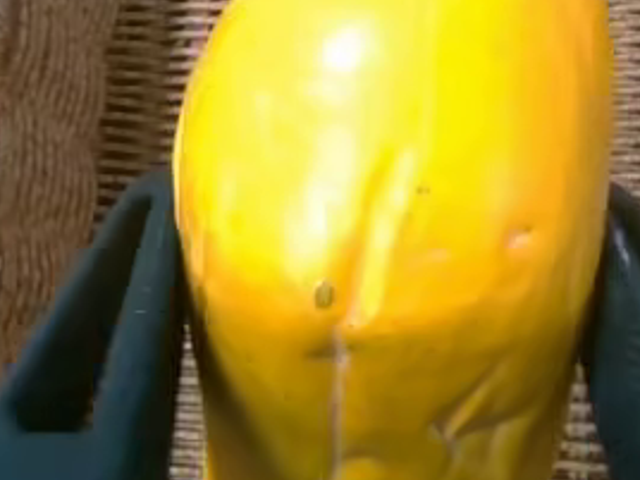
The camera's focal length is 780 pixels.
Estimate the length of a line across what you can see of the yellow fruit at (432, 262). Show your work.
True size ≈ 5.6 cm
Opposite edges: (187, 262), (595, 262)
Apparent size = 595 − 187 = 408 px
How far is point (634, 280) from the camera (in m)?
0.108
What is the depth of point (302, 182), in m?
0.095
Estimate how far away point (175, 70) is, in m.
0.251
